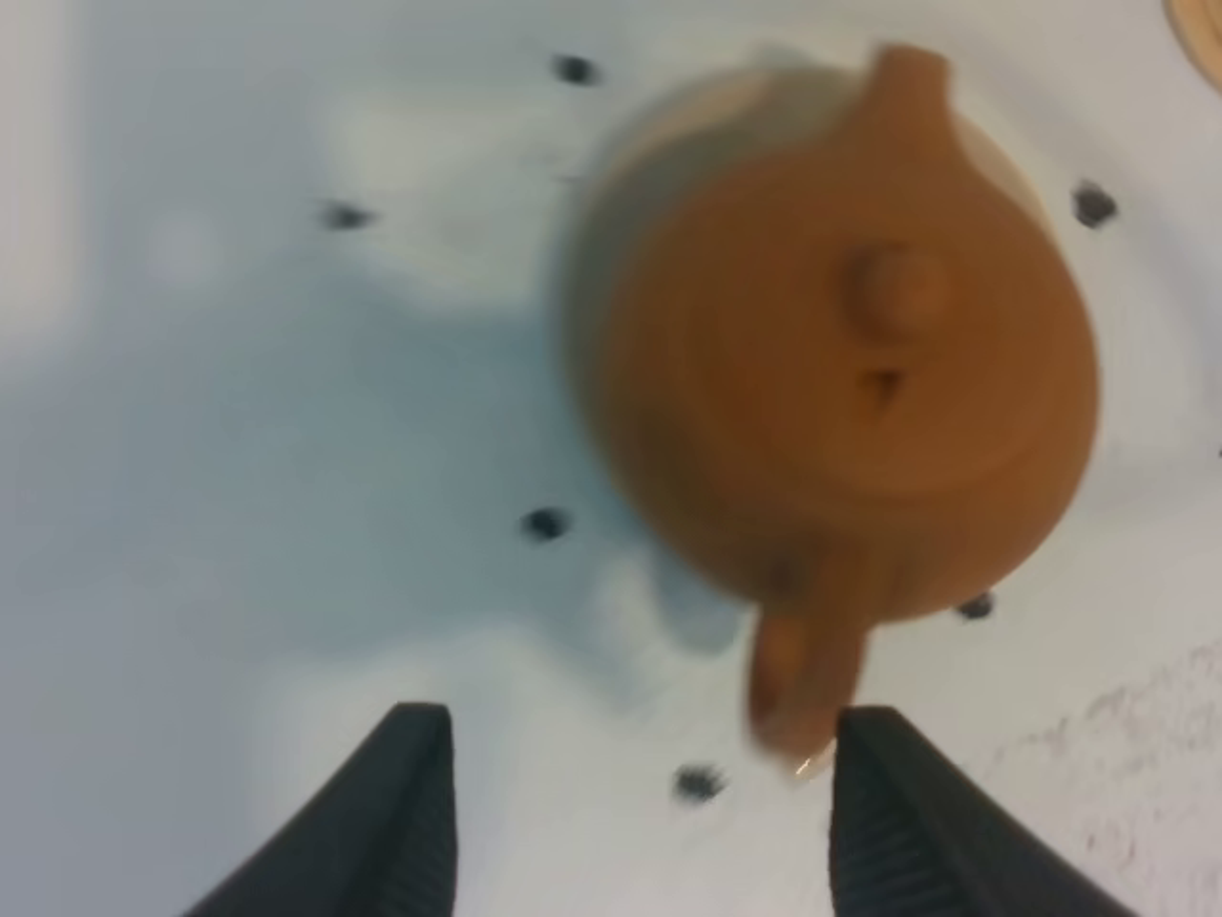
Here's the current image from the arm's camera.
Find the true width of the teapot at 850,373. (in inches) Tell me briefly.
Answer: roughly 3.1 inches
What's the camera depth reading for the teapot at 850,373 (inches)? Answer in a sentence.
Answer: I'd estimate 6.8 inches.
